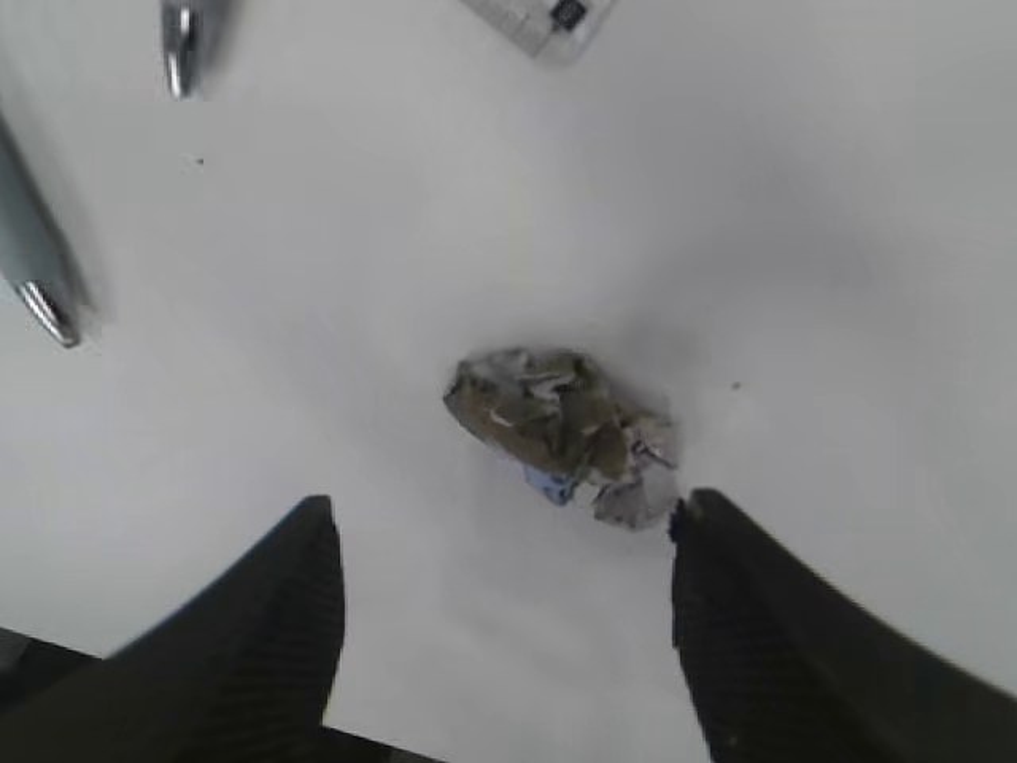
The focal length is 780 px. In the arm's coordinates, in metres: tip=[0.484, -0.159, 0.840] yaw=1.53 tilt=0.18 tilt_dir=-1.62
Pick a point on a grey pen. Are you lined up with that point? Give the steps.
Grey pen: at (34, 258)
Spot straight below the gripper: (537, 387)
Error right in the picture ≈ -0.110 m
Error up in the picture ≈ 0.021 m
Picture right, in the arm's axes = (cos(yaw), sin(yaw)) = (cos(1.53), sin(1.53)) = (0.041, 0.999)
Picture up, in the arm's axes = (-sin(yaw), cos(yaw)) = (-0.999, 0.041)
Move = error right × picture right + error up × picture up = -0.110 × (0.041, 0.999) + 0.021 × (-0.999, 0.041) = (-0.025, -0.109) m
New position = tip + move = (0.484, -0.159) + (-0.025, -0.109) = (0.459, -0.268) m
Distance to move = √((-0.025)² + (-0.109)²) = 0.112 m
Lined up (within 0.02 m)? 0.112 ≥ 0.02, so no
